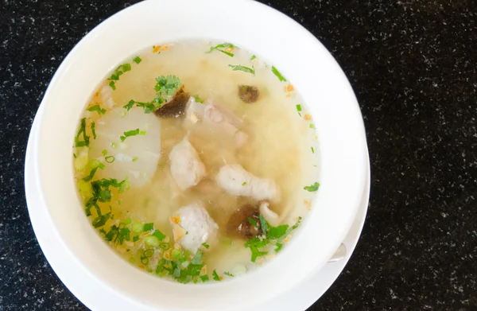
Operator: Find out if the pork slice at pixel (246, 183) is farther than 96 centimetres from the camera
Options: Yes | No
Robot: No
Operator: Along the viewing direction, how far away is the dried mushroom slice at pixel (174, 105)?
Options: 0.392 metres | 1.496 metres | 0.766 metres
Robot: 0.392 metres
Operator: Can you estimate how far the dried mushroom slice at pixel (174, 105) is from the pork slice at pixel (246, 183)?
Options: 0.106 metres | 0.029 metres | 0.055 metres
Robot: 0.055 metres
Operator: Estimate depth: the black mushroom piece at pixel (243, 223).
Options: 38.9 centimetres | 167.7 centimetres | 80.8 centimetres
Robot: 38.9 centimetres
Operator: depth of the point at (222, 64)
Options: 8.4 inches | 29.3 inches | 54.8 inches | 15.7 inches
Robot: 15.7 inches
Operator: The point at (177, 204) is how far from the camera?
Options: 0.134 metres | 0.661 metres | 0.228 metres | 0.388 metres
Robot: 0.388 metres
